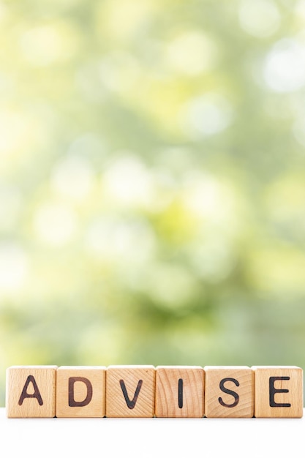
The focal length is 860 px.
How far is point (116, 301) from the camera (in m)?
0.509
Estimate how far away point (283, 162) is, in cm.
52.1
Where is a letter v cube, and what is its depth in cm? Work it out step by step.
Location: (130, 391)
Opposite edges: (126, 416), (134, 366)
Span in the image = √((134 − 126)² + (416 − 366)²) = 51 px
True span ≈ 2.6 cm
Distance = focal length × true span / span in the image = 860 × 2.6 / 51 = 43.8 cm
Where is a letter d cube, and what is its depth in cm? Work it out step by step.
Location: (80, 391)
Opposite edges: (72, 416), (88, 366)
Span in the image = √((88 − 72)² + (416 − 366)²) = 52 px
True span ≈ 2.7 cm
Distance = focal length × true span / span in the image = 860 × 2.7 / 52 = 44.7 cm
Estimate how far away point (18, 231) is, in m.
0.516
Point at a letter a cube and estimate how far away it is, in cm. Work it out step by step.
Location: (31, 391)
Opposite edges: (23, 417), (38, 366)
Span in the image = √((38 − 23)² + (417 − 366)²) = 53 px
True span ≈ 2.7 cm
Distance = focal length × true span / span in the image = 860 × 2.7 / 53 = 43.8 cm
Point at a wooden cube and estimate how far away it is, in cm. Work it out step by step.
Location: (278, 391)
Opposite edges: (273, 366), (282, 417)
Span in the image = √((282 − 273)² + (417 − 366)²) = 52 px
True span ≈ 2.7 cm
Distance = focal length × true span / span in the image = 860 × 2.7 / 52 = 44.7 cm
